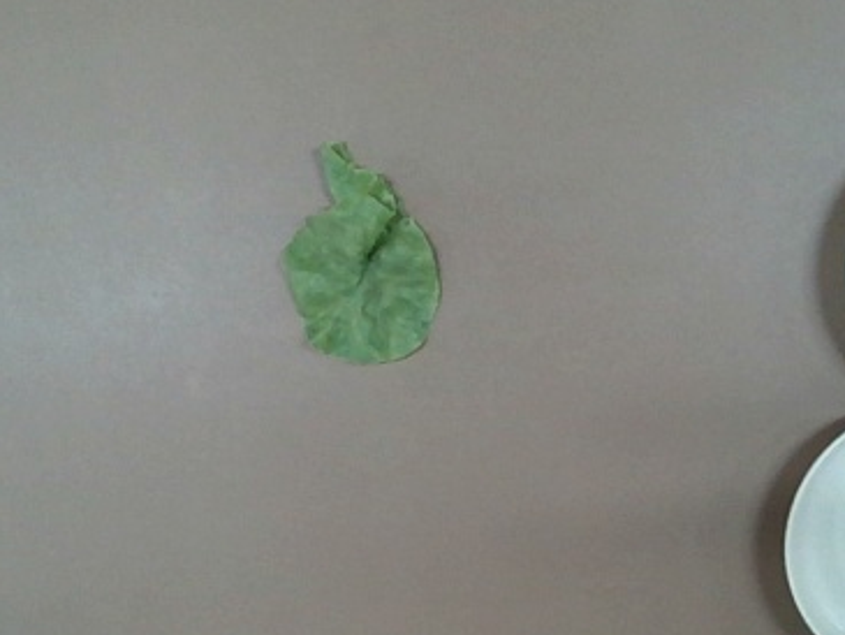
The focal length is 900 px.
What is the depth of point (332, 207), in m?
0.606
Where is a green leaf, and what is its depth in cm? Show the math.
Location: (357, 263)
Edges: (333, 353), (393, 193)
Apparent size = sqrt((393 - 333)^2 + (353 - 193)^2) = 171 px
Actual size ≈ 11.7 cm
Depth = focal length * actual size / apparent size = 900 * 11.7 / 171 = 61.6 cm
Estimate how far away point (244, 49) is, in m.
0.605
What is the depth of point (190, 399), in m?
0.628
